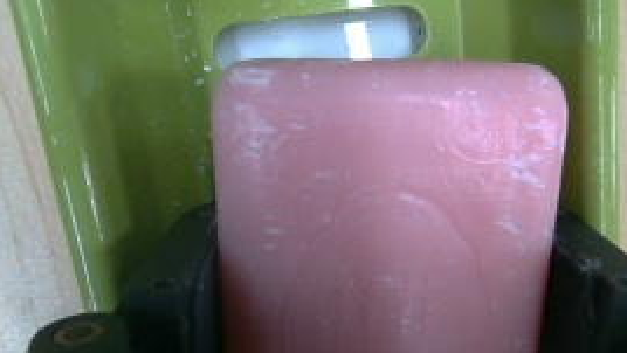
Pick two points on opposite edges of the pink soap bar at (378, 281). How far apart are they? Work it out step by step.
Physical size: about 4.4 cm
Endpoints: (221, 281), (543, 281)
Size in pixels = 543 - 221 = 322 px
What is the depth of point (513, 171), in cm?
6.3
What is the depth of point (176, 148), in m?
0.10
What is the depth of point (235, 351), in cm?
7.2
